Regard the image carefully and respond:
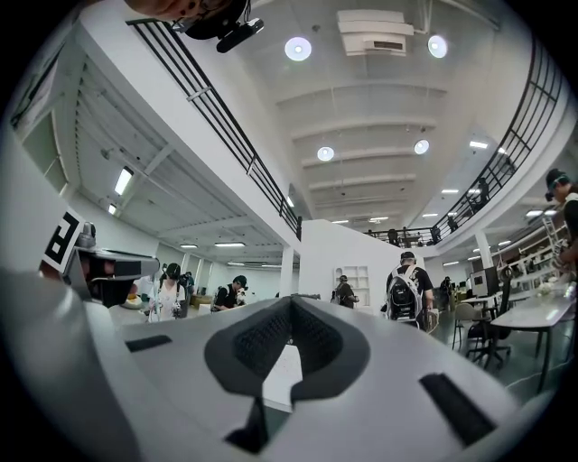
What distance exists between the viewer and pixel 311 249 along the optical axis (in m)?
4.89

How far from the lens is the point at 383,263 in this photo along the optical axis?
12.686 ft

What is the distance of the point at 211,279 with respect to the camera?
7.75m

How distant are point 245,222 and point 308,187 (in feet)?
17.19

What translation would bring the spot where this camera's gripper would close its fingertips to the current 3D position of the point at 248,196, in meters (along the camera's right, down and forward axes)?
(-0.738, -0.648, 2.185)

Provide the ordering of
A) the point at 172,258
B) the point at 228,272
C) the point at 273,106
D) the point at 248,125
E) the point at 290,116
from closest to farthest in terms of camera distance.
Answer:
1. the point at 248,125
2. the point at 273,106
3. the point at 290,116
4. the point at 172,258
5. the point at 228,272

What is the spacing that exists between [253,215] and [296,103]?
442.3cm

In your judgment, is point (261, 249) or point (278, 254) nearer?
point (261, 249)

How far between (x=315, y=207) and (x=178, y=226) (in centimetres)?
777.1

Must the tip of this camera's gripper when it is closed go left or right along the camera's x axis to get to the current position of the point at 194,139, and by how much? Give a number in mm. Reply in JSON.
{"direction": "left", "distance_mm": 1142}

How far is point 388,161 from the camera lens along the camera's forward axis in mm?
5392

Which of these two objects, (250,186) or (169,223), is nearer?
(250,186)

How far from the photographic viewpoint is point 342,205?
863.2 centimetres

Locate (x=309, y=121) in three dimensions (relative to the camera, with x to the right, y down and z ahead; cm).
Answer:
(67.8, -412.5, 433.7)

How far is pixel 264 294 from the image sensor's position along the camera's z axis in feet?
24.29

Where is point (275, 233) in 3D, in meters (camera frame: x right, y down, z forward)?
(-0.395, 0.074, 3.271)

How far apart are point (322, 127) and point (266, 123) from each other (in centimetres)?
235.6

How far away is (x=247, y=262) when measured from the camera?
25.064ft

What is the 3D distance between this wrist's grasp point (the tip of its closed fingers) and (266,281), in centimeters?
826.8

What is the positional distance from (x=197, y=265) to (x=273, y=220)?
6.80m

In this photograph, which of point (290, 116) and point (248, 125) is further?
point (290, 116)

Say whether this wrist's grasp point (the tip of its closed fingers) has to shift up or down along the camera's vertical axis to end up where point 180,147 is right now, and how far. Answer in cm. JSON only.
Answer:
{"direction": "up", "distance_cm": 100.3}

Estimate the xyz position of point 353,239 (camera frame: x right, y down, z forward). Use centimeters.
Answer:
(215.2, 32.5, 447.5)

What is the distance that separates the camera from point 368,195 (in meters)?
7.46

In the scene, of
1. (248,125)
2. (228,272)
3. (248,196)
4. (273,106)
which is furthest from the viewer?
(228,272)

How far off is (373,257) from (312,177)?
502.9 centimetres

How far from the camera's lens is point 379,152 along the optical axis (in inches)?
197.08
